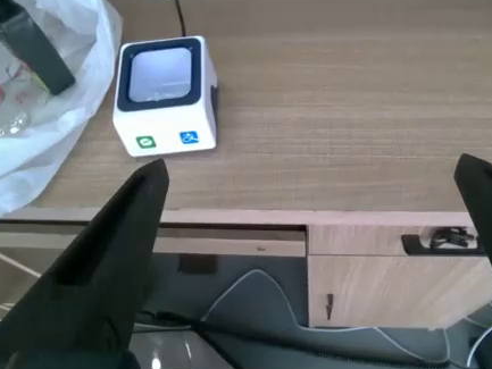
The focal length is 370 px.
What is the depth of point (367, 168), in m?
0.396
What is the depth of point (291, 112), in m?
0.438
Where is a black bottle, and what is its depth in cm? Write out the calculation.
Pixel: (5, 15)
Edges: (6, 45), (32, 21)
Span in pixels = √((32 − 6)² + (45 − 21)²) = 35 px
Real span ≈ 3.9 cm
Depth = focal length × real span / span in pixels = 370 × 3.9 / 35 = 41.2 cm
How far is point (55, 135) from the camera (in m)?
0.395
